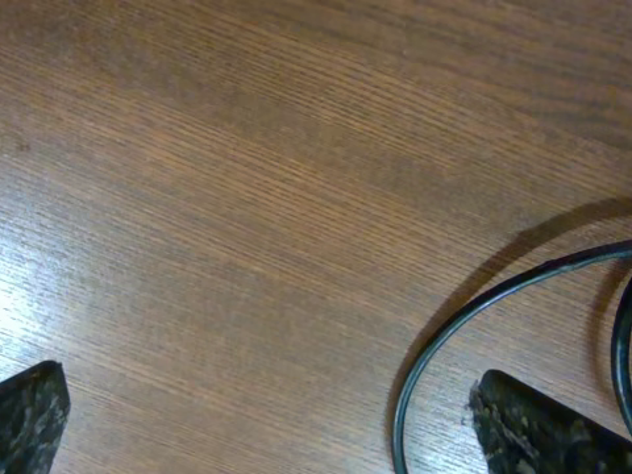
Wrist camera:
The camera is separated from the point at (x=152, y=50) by 18.0 cm.
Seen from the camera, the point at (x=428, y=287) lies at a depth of 19.2 cm.
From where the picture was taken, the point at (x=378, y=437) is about 20.1 cm away.
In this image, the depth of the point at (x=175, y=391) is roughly 20.0 cm.
